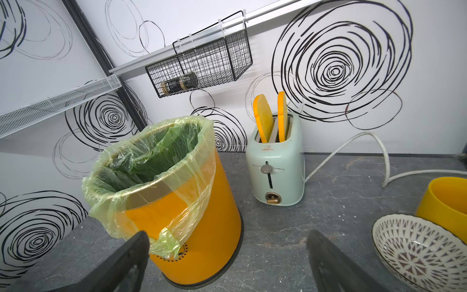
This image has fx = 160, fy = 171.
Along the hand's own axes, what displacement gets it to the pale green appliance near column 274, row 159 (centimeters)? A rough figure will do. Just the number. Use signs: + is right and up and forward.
(+10, -10, +25)
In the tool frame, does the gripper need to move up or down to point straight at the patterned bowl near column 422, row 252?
down
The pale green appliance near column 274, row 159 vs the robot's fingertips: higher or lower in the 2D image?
Higher.
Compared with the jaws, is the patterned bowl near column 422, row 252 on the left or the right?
right
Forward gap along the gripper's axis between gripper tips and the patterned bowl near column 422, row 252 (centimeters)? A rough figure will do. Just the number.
11
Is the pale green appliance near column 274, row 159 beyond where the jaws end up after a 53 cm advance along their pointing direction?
No.
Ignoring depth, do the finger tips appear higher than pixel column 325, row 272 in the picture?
Yes.
